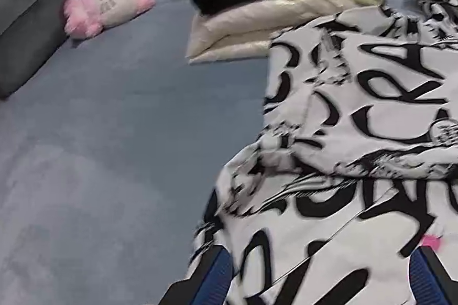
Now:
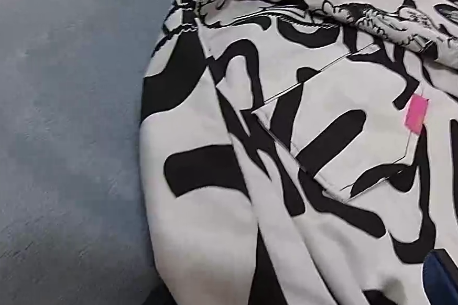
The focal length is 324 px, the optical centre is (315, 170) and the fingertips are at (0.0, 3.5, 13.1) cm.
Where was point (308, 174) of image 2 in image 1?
out of view
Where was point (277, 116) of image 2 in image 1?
[283, 292]
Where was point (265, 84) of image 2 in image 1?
[275, 267]
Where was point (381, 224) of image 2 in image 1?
out of view
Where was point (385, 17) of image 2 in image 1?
[400, 158]
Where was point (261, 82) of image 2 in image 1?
[272, 267]
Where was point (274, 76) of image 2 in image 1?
[284, 258]
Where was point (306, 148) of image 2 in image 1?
out of view
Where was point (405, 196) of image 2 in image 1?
out of view
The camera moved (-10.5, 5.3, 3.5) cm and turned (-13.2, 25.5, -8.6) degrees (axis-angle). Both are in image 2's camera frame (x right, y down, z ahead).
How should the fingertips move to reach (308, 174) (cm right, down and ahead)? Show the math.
Match in image 1: out of view, so can't triangulate
Depth by eye ≈ 14.9 cm
Right of the camera = (x - centre x) × depth / focal length = (308 - 315) × 14.9 / 324 = -0.3 cm
Down from the camera = (y - centre y) × depth / focal length = (174 - 170) × 14.9 / 324 = 0.2 cm
From the fingertips = (right, down, depth) - fingertips = (-0.3, 0.2, 14.9) - (0.0, 3.5, 13.1) = (-0.3, -3.3, 1.8) cm
If I closed now, would that point be between the fingertips? no
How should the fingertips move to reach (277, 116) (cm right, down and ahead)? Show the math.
Match in image 1: (283, 292)
Lens distortion: small
Without the rotation = (283, 292) rotated by (13.2, -25.5, 8.6) degrees = (111, 206)
Disparity in x = 111 - 277 = -166 px
Pixels from centre = 111 - 315 = -204 px
Depth = (focal length × move right - pixels from centre × move ahead) / disparity = (324 × (-10.5) - (-204) × 3.5) / (-166) = (-3402 - (-714)) / (-166) = -2688 / (-166) = 16.2 cm
Right of the camera = (x - centre x) × depth / focal length = (277 - 315) × 16.2 / 324 = -1.9 cm
Down from the camera = (y - centre y) × depth / focal length = (116 - 170) × 16.2 / 324 = -2.7 cm
From the fingertips = (right, down, depth) - fingertips = (-1.9, -2.7, 16.2) - (0.0, 3.5, 13.1) = (-1.9, -6.2, 3.1) cm
If I closed now, would that point be between the fingertips? no
